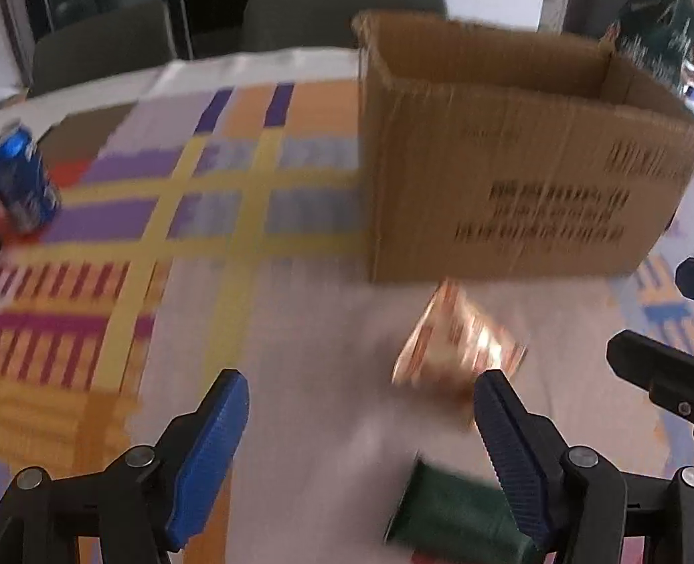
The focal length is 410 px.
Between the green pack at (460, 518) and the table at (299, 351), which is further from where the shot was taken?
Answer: the table
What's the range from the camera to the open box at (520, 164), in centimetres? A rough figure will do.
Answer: roughly 20 centimetres
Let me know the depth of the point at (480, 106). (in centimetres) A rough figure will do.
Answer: roughly 18 centimetres
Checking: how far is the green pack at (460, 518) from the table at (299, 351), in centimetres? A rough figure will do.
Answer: roughly 14 centimetres
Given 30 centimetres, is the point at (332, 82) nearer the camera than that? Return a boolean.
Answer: false
